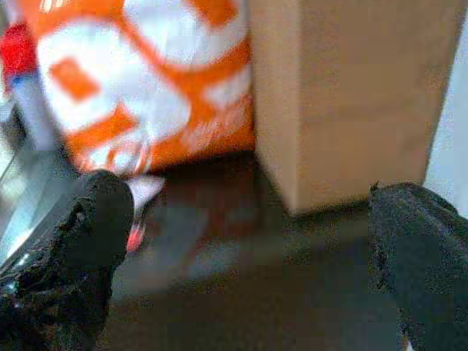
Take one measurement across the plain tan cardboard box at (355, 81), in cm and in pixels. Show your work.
Real size ≈ 21.8 cm
Endpoints: (253, 81), (447, 81)
Apparent size = 447 - 253 = 194 px
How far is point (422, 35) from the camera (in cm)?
34.0
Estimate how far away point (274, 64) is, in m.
0.393
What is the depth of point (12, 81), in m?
0.565
